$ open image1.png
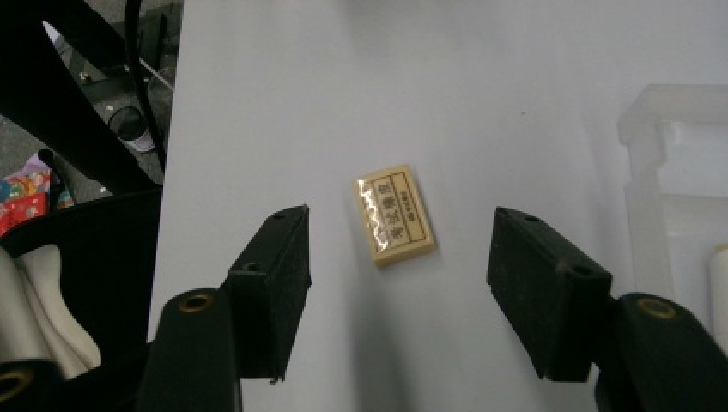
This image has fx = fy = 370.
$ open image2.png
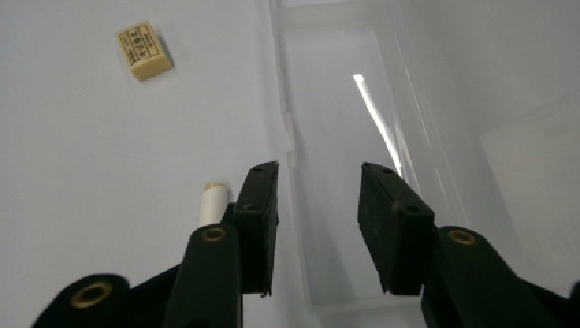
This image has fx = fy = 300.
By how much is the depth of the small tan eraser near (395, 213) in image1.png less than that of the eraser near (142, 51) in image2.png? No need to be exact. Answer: 47 millimetres
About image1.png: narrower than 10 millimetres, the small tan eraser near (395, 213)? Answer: no
